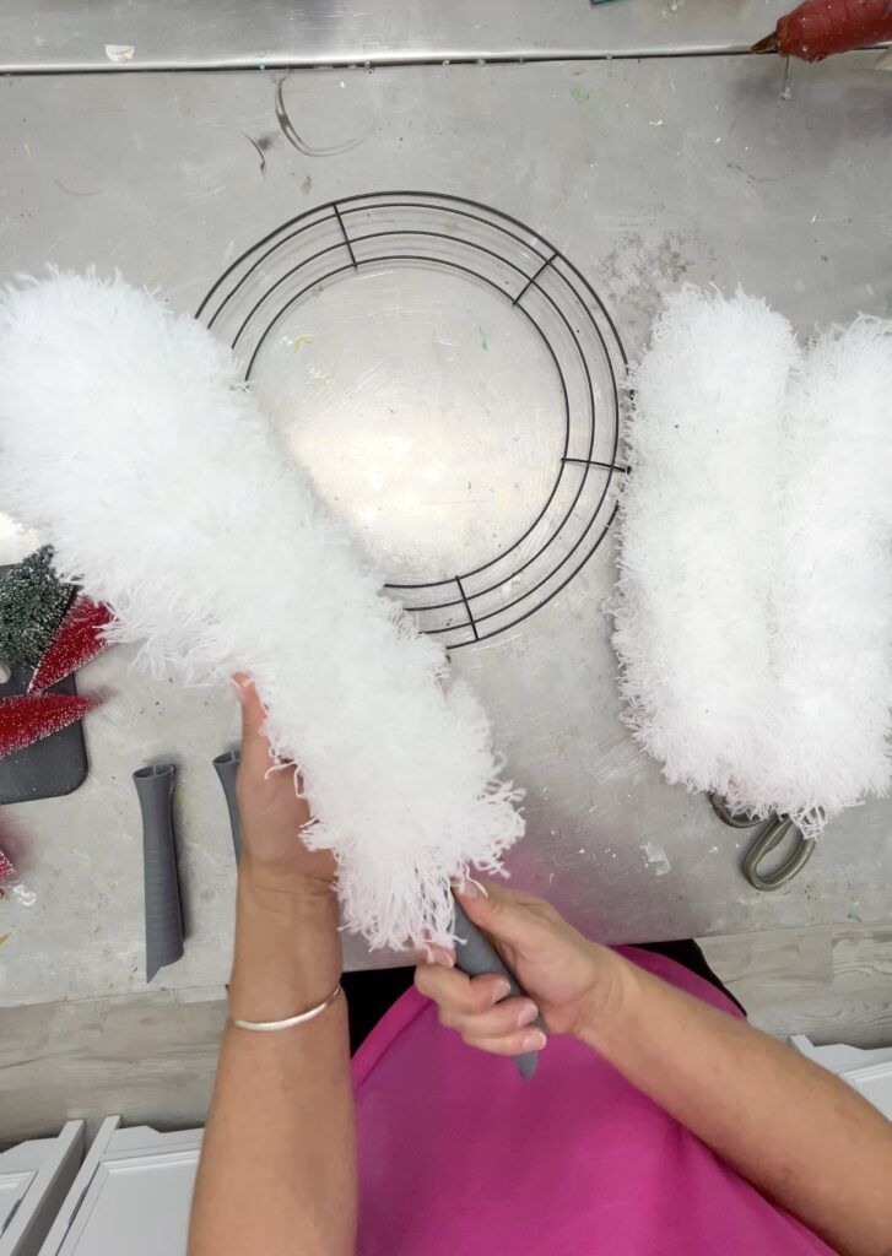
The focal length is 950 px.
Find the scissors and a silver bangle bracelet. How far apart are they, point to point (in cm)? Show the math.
Scissors: pixel (767, 845), depth ≈ 66.2 cm
Silver bangle bracelet: pixel (291, 1018), depth ≈ 50.5 cm
Gap across the image ≈ 31.2 cm
Depth gap = 66.2 − 50.5 = 15.7 cm
Total distance = √(gap across the image² + depth gap²) = √(31.2² + 15.7²) = 34.9 cm
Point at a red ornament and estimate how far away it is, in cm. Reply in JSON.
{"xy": [73, 643], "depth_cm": 62.0}
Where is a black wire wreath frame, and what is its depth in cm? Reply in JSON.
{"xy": [524, 285], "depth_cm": 64.2}
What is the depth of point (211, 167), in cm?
61.8
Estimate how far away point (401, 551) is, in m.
0.647
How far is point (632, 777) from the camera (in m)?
0.668
